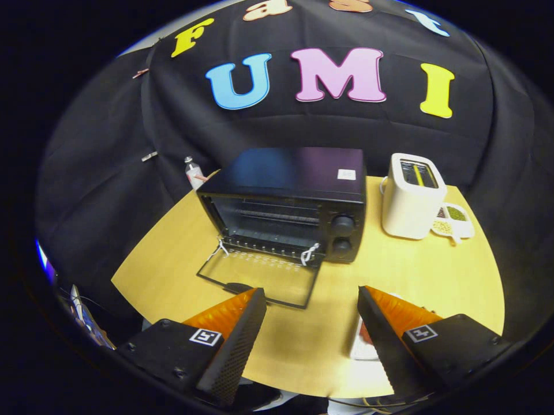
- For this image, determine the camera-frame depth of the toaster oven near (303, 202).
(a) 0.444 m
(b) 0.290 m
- (b)
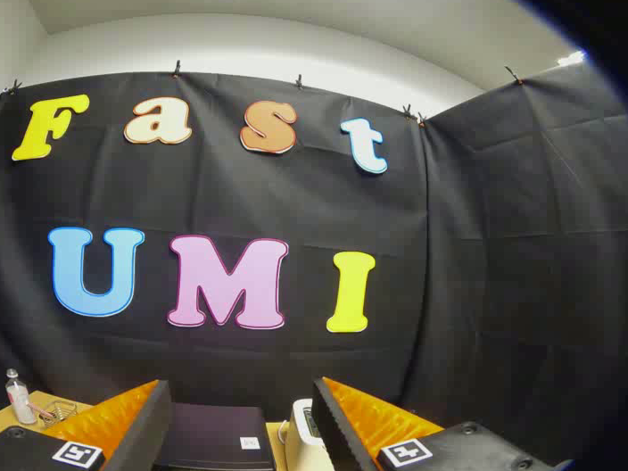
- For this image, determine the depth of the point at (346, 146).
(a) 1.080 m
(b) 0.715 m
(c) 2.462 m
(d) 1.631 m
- (a)
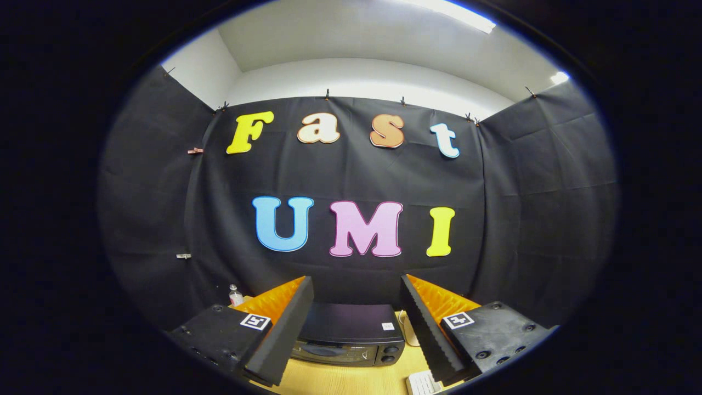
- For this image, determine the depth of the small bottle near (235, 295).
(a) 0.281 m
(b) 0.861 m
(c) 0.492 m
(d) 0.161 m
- (c)
